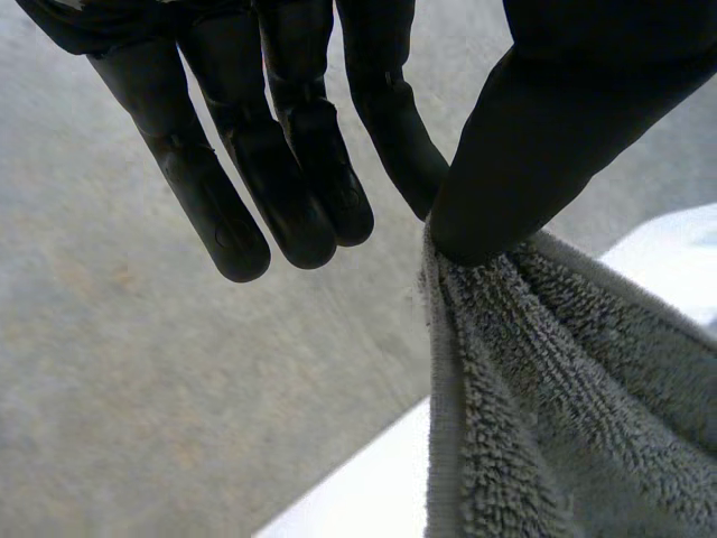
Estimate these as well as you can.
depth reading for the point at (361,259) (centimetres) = 71.9
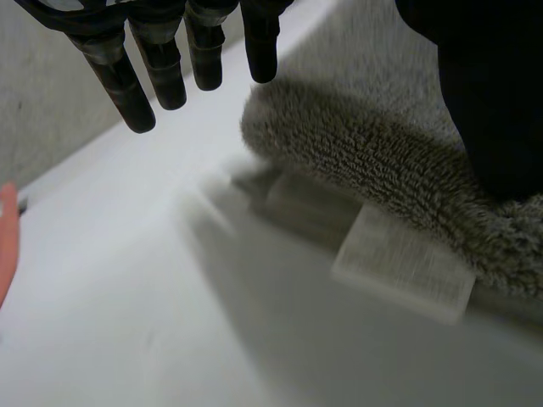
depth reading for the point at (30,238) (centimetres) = 33.2
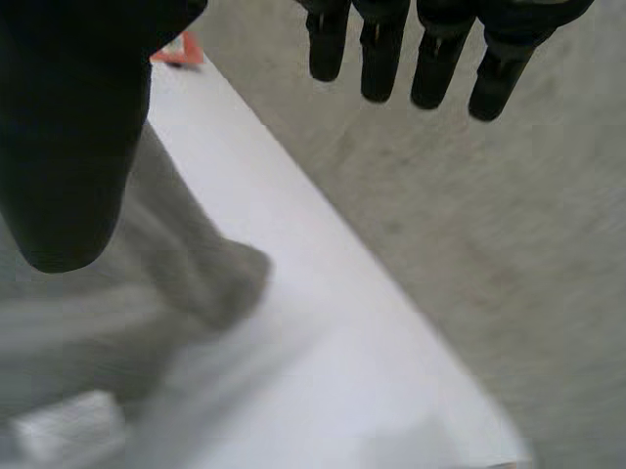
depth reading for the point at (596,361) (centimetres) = 59.7
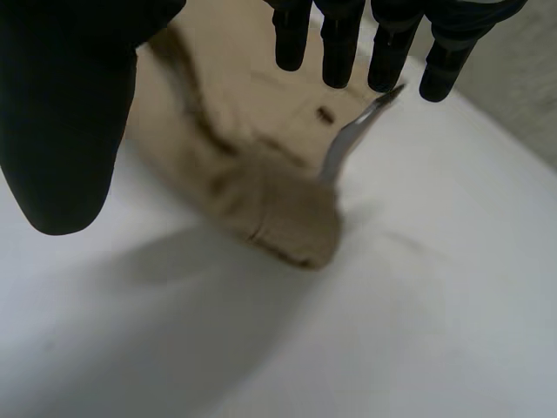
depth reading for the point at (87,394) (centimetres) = 12.1
